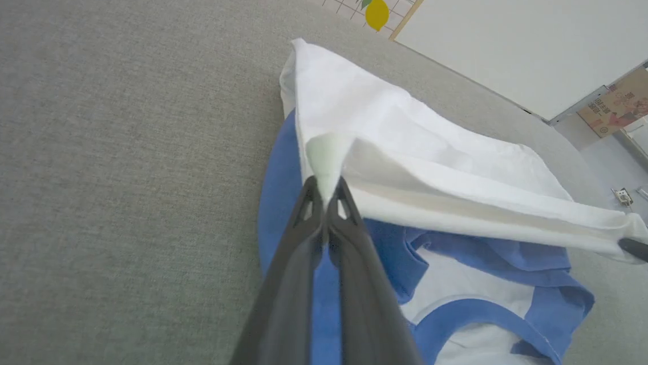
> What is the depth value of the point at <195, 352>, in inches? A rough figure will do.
5 inches
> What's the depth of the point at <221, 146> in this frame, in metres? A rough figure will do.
0.18 metres
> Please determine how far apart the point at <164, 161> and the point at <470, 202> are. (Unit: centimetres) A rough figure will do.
20 centimetres
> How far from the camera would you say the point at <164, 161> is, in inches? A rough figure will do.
6 inches
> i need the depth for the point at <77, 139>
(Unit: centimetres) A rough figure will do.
15 centimetres
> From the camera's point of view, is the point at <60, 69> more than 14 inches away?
no
